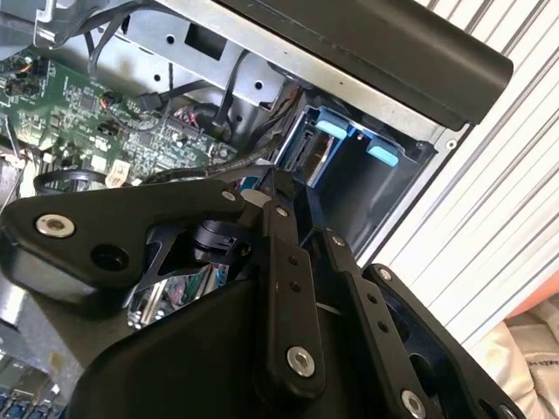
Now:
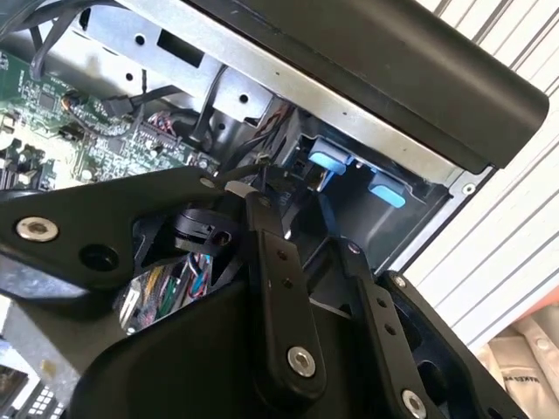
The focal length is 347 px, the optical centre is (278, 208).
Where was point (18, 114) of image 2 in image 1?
[63, 115]
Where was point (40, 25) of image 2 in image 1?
[91, 31]
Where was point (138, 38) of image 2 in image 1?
[169, 38]
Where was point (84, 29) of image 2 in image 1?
[124, 33]
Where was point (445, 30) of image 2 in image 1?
[420, 10]
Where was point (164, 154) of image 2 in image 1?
[188, 145]
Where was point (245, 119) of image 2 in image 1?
[260, 103]
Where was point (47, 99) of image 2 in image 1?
[87, 101]
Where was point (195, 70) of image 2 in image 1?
[216, 62]
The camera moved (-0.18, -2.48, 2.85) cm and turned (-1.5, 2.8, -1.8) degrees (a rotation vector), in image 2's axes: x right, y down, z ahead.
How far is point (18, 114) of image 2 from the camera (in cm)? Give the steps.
Same point in image 1: (63, 115)
Lens distortion: small
With the camera's turn undone = (63, 115) rotated by (1.5, -2.8, 1.8) degrees = (40, 95)
Parallax in x = 40 - 18 = 22 px
Pixels from centre = 40 - 278 = -238 px
Depth = (focal length × move right - pixels from centre × move ahead) / parallax = (347 × (-0.18) - (-238) × 2.85) / 22 = (-62.46 - (-678.3)) / 22 = 615.84 / 22 = 28.0 cm
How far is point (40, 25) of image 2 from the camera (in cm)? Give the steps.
Same point in image 1: (91, 31)
Lens distortion: small
With the camera's turn undone = (91, 31) rotated by (1.5, -2.8, 1.8) degrees = (72, 8)
Parallax in x = 72 - 40 = 32 px
Pixels from centre = 72 - 278 = -206 px
Depth = (focal length × move right - pixels from centre × move ahead) / parallax = (347 × (-0.18) - (-206) × 2.85) / 32 = (-62.46 - (-587.1)) / 32 = 524.64 / 32 = 16.4 cm
